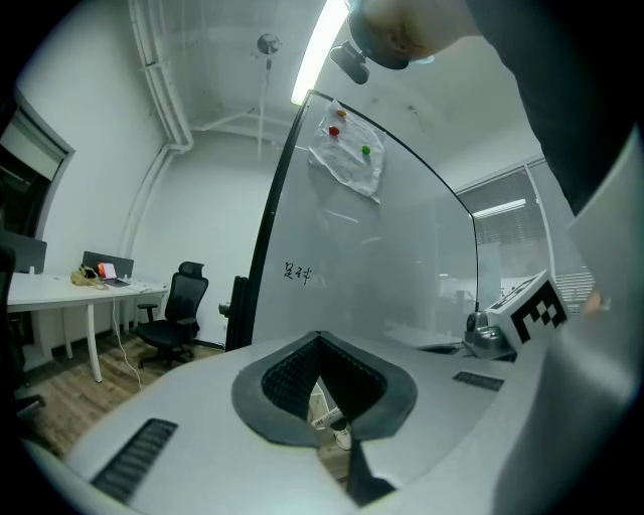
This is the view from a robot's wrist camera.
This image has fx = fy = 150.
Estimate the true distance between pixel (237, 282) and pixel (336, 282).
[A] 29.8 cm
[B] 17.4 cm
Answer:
B
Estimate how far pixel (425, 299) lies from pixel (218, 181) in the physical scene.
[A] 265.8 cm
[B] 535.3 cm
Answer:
A
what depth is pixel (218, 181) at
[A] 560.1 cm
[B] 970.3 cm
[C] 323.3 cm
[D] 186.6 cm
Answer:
D
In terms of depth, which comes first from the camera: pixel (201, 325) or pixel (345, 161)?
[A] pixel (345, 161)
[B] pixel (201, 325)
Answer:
A
